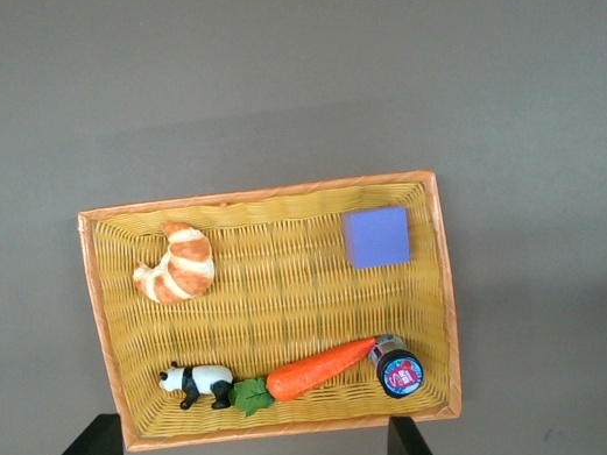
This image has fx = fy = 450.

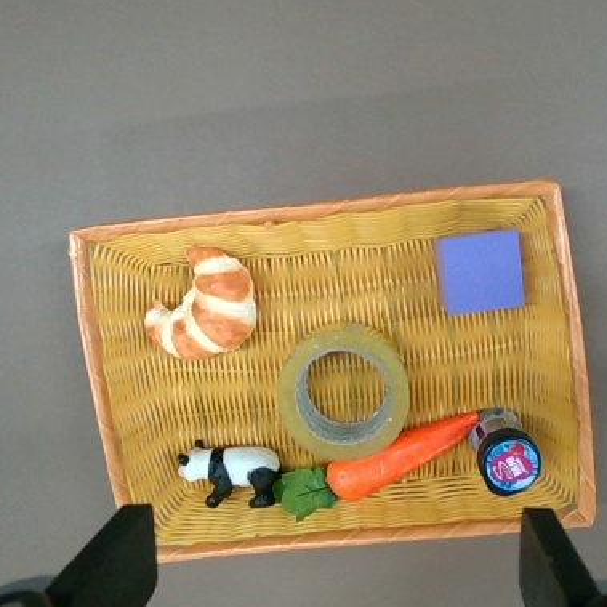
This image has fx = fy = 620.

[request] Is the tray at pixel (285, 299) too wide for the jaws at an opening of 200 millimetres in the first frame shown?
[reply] Yes.
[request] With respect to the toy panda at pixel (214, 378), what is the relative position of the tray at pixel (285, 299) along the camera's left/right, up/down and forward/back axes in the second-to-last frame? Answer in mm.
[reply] Right 87 millimetres; up 94 millimetres; forward 18 millimetres.
